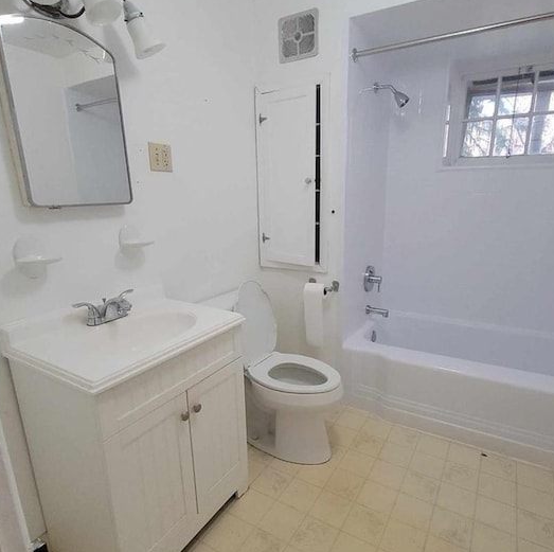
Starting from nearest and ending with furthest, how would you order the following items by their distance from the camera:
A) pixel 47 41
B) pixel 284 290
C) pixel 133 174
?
pixel 47 41 < pixel 133 174 < pixel 284 290

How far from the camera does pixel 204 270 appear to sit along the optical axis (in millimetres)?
1923

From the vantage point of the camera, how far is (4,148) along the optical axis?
46.4 inches

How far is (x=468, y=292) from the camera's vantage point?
245 centimetres

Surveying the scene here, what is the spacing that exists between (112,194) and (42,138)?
0.27 metres

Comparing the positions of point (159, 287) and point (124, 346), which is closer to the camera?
point (124, 346)

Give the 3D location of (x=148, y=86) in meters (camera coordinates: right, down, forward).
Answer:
(-0.52, -0.78, 1.57)

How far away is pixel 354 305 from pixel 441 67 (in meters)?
1.62

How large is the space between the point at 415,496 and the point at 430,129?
217 centimetres

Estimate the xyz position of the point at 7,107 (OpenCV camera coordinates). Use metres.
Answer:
(-0.80, -0.50, 1.17)

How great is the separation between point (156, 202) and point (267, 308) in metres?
0.78

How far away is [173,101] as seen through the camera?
1672 millimetres

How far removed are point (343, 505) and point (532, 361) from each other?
1590mm

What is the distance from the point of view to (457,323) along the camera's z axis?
2.48 m

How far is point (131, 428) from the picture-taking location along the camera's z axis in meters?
1.06

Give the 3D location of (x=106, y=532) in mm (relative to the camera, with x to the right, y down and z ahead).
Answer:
(-498, 754, 1071)

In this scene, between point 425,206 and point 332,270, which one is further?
point 425,206

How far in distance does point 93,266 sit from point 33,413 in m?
0.54

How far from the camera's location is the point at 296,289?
224cm

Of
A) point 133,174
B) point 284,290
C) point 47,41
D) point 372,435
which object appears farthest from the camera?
point 284,290

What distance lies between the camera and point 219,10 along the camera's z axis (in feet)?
6.10

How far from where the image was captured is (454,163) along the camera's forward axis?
245 cm

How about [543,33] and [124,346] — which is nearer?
[124,346]
